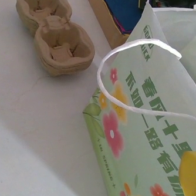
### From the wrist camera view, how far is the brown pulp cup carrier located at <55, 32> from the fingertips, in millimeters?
Approx. 382 millimeters.

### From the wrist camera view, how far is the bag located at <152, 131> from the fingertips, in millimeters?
Approx. 161 millimeters.

